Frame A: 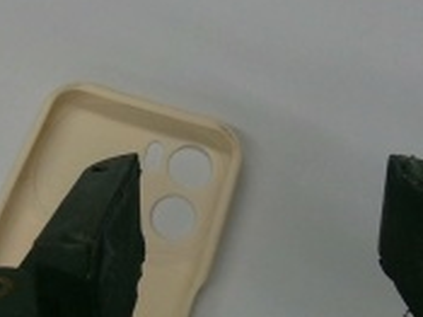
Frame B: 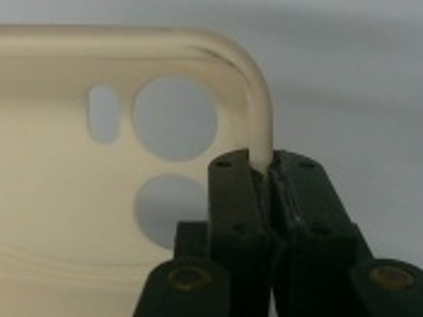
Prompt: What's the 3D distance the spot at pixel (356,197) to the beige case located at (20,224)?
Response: The estimated distance from the beige case located at (20,224) to the spot at pixel (356,197) is 11.4 cm.

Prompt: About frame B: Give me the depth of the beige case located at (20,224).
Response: The beige case located at (20,224) lies at roughly 10.3 cm from the camera.

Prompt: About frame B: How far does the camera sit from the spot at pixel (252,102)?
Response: Along the camera's viewing axis, the spot at pixel (252,102) is 8.3 cm out.

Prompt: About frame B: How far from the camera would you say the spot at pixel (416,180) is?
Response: The estimated depth of the spot at pixel (416,180) from the camera is 17.2 cm.

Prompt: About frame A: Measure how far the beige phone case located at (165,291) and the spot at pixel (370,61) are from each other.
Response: A straight line from the beige phone case located at (165,291) to the spot at pixel (370,61) would be 12.4 cm long.

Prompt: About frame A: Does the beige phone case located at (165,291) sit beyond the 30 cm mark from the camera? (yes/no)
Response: no

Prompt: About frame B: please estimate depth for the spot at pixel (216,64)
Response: The spot at pixel (216,64) is at a depth of 8.5 cm.

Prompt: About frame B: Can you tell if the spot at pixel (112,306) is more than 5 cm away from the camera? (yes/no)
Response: yes

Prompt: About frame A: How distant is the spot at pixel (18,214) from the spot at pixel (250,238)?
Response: Measured in 3D, the distance from the spot at pixel (250,238) to the spot at pixel (18,214) is 8.9 cm.

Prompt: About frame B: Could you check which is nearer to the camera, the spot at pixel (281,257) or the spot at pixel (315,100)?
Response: Weighing the spot at pixel (281,257) against the spot at pixel (315,100) for camera distance, the nearer is the spot at pixel (281,257).

